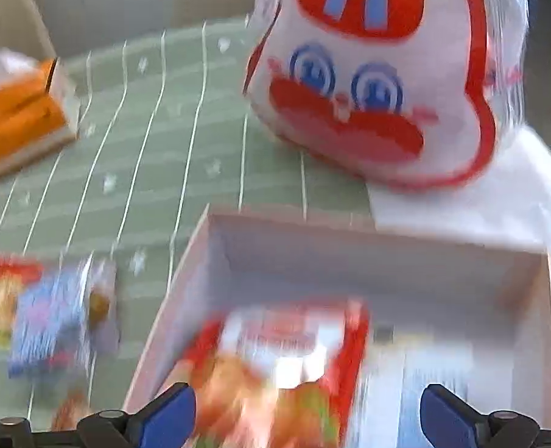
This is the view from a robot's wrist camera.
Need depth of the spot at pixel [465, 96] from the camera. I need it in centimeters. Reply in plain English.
From the lens, the spot at pixel [465, 96] is about 26 cm away.

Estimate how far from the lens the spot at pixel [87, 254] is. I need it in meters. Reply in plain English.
The spot at pixel [87, 254] has a depth from the camera of 0.35 m.

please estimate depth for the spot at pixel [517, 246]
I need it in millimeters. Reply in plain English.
The range from the camera to the spot at pixel [517, 246] is 223 mm.

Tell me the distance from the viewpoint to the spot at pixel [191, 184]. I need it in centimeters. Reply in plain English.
The spot at pixel [191, 184] appears at a camera distance of 38 cm.

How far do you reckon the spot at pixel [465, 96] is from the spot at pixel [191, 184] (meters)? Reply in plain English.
In the real scene, the spot at pixel [465, 96] and the spot at pixel [191, 184] are separated by 0.23 m, point to point.

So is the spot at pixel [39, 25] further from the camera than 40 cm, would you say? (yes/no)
yes

